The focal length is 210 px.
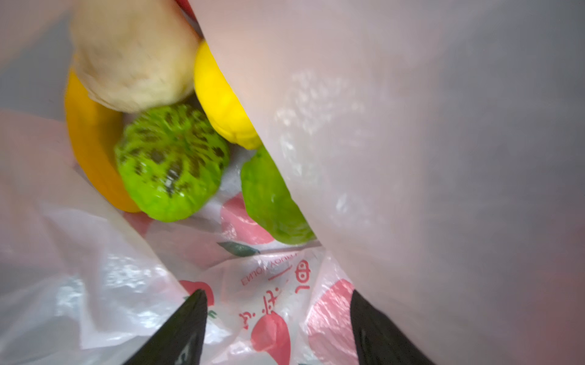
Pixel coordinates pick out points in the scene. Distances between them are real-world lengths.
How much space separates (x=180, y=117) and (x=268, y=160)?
0.07 metres

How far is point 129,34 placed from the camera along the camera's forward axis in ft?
0.38

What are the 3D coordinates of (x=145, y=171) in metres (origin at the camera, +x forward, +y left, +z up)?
(0.116, 0.076, 0.006)

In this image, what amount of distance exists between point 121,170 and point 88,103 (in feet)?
0.25

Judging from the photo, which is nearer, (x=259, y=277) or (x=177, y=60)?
(x=177, y=60)

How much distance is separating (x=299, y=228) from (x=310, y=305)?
57 millimetres

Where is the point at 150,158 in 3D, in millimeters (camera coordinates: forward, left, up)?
(117, 74, 13)

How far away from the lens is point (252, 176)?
0.403 ft

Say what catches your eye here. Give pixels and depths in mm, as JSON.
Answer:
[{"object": "long orange-yellow banana", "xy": [91, 142], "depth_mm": 155}, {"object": "green lumpy ball", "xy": [172, 161], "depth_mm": 120}]

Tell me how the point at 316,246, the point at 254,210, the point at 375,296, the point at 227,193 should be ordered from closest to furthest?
1. the point at 375,296
2. the point at 254,210
3. the point at 316,246
4. the point at 227,193

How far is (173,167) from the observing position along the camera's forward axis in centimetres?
12.0

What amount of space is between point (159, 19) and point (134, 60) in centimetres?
2.7

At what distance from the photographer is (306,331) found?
137 millimetres

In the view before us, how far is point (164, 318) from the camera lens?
129 millimetres

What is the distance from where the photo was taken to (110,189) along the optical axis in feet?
0.53

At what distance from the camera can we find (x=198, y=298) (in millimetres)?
85

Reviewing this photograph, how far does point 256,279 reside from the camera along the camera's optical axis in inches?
6.31

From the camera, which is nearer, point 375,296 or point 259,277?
point 375,296
